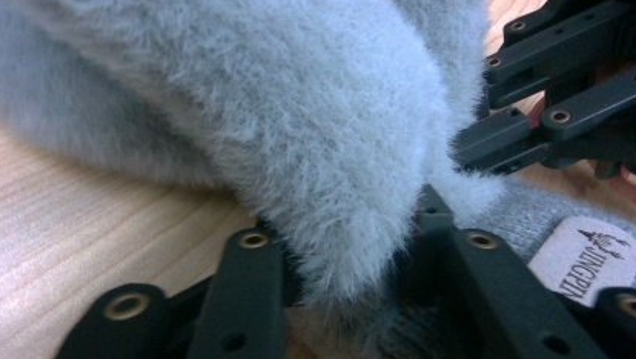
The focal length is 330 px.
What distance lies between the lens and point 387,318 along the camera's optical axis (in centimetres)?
7.9

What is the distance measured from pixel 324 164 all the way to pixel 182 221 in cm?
5.7

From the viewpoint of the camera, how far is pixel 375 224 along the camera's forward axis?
0.077 m

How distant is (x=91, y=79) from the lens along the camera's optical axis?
8.2 centimetres

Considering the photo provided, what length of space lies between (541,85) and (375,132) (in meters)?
0.096

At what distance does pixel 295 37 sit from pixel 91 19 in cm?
4.1

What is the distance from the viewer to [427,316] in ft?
0.258

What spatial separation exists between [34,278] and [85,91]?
0.166 ft

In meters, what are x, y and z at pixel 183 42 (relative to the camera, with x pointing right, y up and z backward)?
(-0.028, 0.028, -0.068)

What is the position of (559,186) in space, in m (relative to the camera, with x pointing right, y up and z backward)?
(0.136, -0.004, -0.187)

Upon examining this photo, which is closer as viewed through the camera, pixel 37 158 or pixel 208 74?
pixel 208 74

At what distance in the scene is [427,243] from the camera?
0.254 ft

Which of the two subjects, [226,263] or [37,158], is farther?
[37,158]

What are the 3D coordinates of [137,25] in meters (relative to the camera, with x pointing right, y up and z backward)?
(-0.037, 0.031, -0.066)

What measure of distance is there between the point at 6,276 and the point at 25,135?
0.036 metres

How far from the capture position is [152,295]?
0.060 metres

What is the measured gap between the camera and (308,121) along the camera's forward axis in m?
0.073

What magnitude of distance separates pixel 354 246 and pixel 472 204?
47 millimetres

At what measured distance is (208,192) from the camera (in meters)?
0.100

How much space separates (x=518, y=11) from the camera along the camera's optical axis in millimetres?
269

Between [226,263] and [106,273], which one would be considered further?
[106,273]
